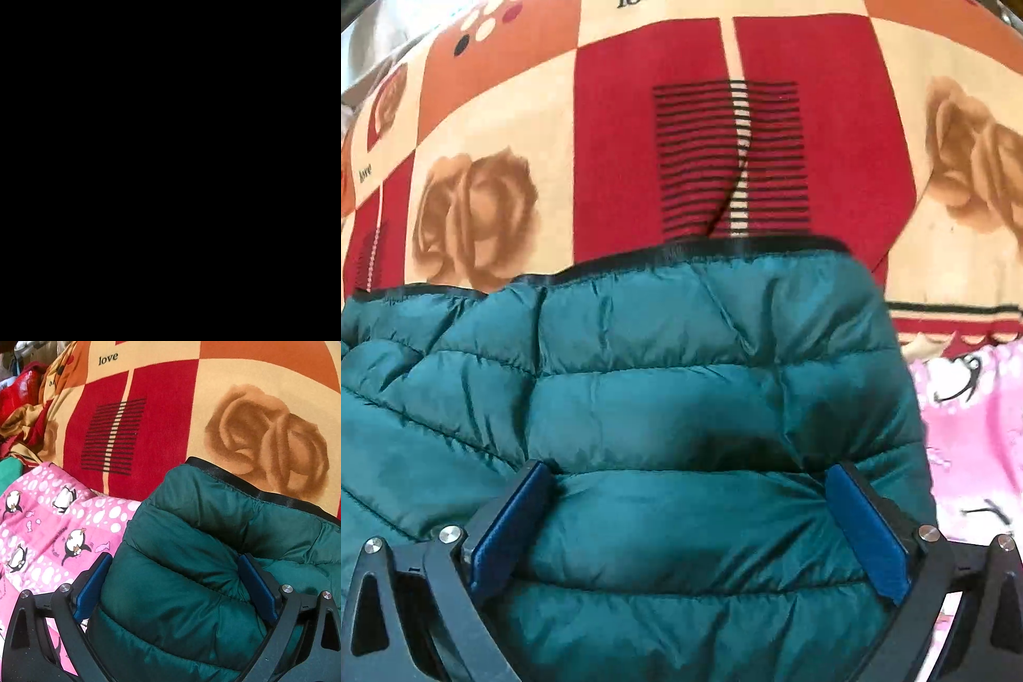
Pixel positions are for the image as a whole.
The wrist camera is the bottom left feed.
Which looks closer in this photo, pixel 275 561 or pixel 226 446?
pixel 275 561

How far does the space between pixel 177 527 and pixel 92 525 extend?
5.55 inches

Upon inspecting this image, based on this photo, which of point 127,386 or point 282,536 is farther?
point 127,386

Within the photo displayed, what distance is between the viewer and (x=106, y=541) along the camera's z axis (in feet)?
0.603

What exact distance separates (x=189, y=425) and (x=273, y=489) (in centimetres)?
14.6

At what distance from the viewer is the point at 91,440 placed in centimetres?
25.7

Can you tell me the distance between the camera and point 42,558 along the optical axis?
16.4 centimetres

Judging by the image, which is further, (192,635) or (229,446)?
(229,446)

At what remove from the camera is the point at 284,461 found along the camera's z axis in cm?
17.2

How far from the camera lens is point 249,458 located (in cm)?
18.8

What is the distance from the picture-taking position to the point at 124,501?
0.235 meters

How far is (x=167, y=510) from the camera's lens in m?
0.126

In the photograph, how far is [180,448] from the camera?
21.5 centimetres

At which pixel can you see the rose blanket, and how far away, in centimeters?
(167,419), 21.4 centimeters

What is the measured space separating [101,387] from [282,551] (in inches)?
15.70

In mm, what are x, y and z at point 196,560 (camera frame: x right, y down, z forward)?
(18, 34, 106)

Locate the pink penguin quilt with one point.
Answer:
[33,530]

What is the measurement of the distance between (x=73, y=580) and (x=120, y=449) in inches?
8.07

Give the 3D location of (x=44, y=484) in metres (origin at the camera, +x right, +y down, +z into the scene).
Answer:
(-0.236, -0.050, 0.232)
